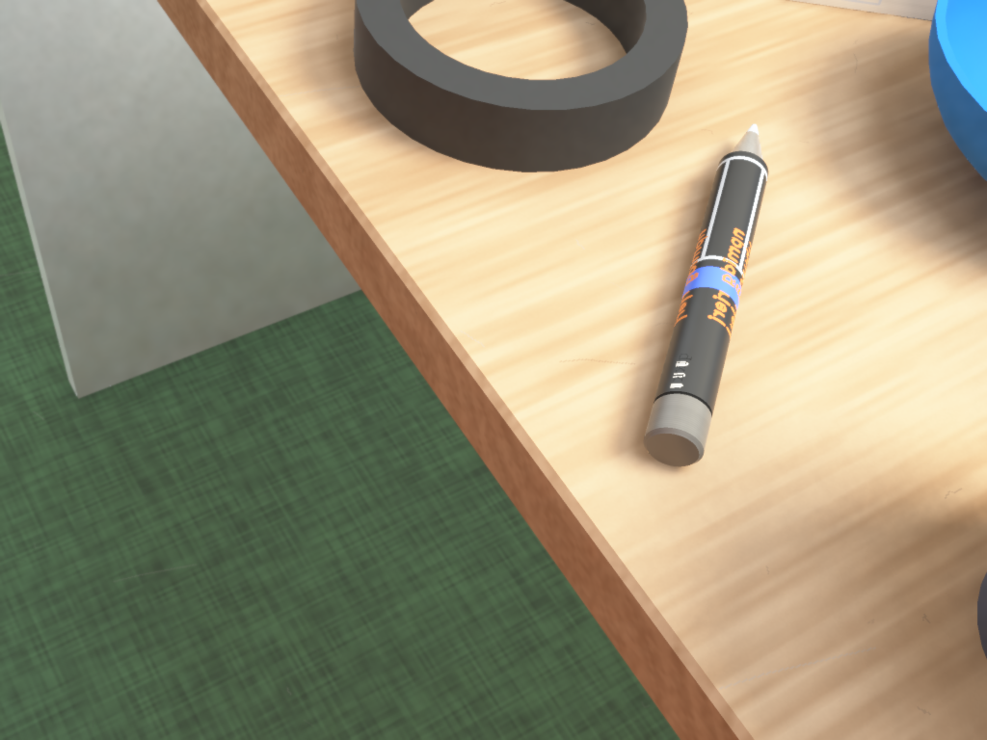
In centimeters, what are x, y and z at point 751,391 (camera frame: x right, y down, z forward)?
(6.8, 0.6, 33.1)

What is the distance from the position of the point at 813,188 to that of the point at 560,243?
8.4 centimetres

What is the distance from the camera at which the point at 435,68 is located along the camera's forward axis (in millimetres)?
359

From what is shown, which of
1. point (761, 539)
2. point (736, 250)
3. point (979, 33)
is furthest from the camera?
point (979, 33)

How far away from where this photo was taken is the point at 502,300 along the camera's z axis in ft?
1.118

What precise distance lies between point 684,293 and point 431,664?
643 mm

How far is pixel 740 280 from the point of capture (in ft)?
1.111

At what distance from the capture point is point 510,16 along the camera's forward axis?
41.6 centimetres

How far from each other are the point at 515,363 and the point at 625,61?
0.342 feet

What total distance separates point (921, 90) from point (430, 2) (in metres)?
0.165

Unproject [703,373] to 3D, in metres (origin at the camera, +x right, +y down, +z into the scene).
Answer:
(0.052, 0.001, 0.314)

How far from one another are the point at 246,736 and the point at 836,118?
2.125ft

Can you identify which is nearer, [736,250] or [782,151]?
[736,250]

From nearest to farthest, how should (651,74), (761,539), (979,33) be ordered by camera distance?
(761,539) < (651,74) < (979,33)

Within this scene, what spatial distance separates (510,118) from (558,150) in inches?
0.76

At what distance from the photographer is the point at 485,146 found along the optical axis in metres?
0.365

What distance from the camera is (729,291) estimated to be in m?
0.333

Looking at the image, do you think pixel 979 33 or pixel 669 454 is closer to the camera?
pixel 669 454

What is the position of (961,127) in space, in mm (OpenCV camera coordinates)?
(134, -69, 361)

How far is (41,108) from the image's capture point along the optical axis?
80.6cm

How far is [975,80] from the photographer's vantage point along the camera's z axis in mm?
407

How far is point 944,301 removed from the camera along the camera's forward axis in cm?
35.8

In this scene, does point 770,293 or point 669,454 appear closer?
point 669,454
